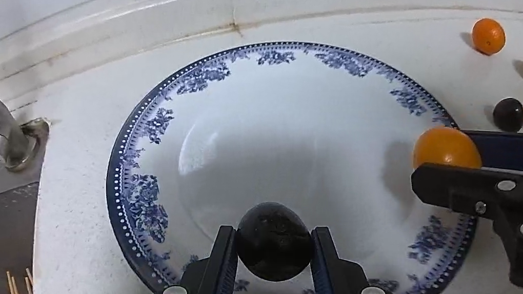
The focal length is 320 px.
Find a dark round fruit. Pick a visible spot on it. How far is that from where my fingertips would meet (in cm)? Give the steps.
Where the fingertips would meet: at (272, 237), depth ≈ 13.1 cm
Dark round fruit: at (275, 248), depth ≈ 10.5 cm
Forward = object depth - fingertip depth = 10.5 - 13.1 = -2.6 cm
Right of the fingertips ≈ 0.1 cm
Down from the fingertips ≈ -0.3 cm
Straight-line distance = √(forward² + right² + down²) = √((-2.6)² + 0.1² + (-0.3)²) = 2.6 cm
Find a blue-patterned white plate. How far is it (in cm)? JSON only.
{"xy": [312, 128], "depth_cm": 19.7}
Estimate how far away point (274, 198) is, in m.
0.164
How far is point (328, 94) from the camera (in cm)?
21.7
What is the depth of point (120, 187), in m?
0.156
